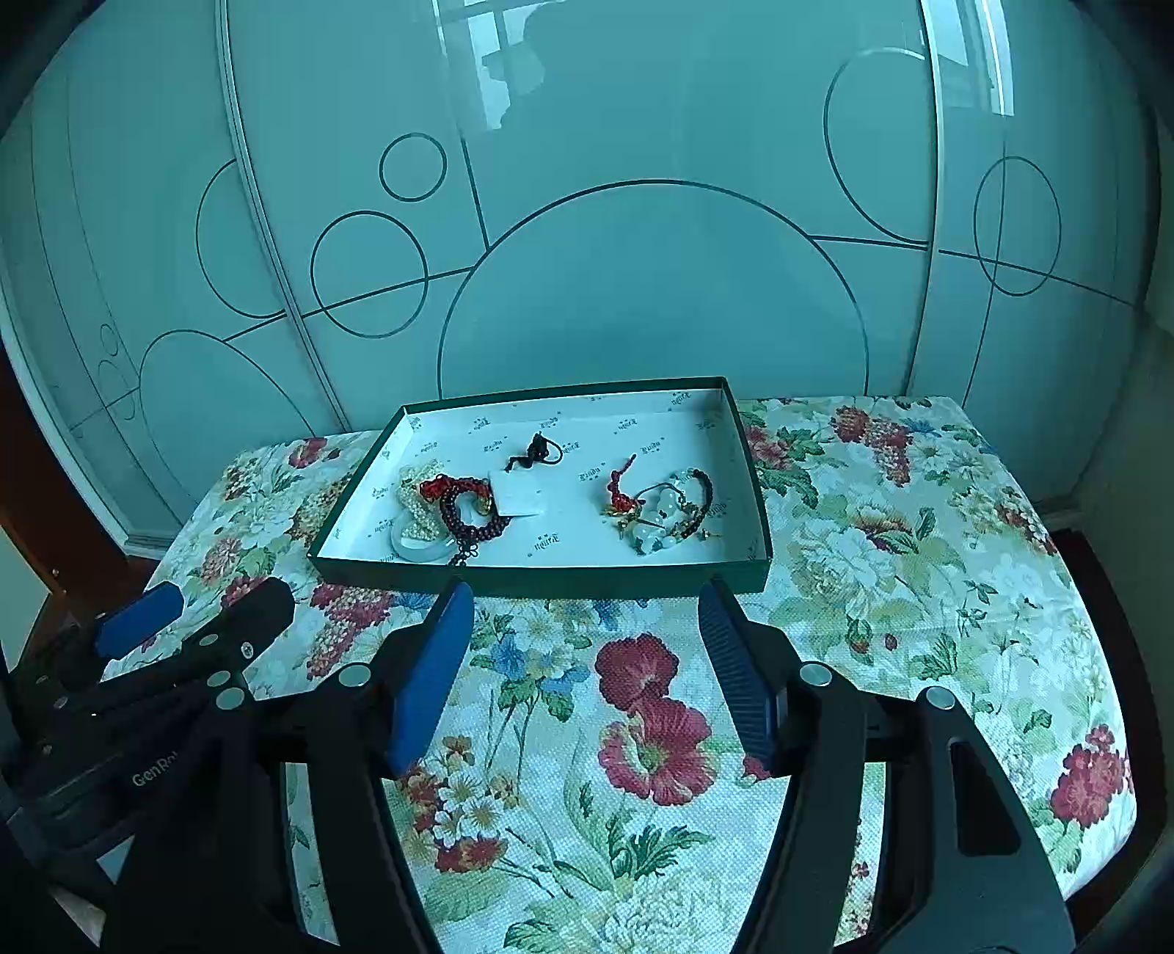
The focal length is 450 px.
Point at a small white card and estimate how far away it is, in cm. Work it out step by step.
Location: (515, 492)
Endpoints: (493, 497), (541, 488)
Size in pixels = sqrt((541 - 493)^2 + (497 - 488)^2) = 49 px
True size: about 4.0 cm
Distance = focal length * true size / size in pixels = 450 * 4.0 / 49 = 36.7 cm
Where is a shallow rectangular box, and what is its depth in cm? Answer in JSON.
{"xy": [679, 422], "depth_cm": 41.3}
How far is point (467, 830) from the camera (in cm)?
17.7
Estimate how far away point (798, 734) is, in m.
0.064
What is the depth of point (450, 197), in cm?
35.8
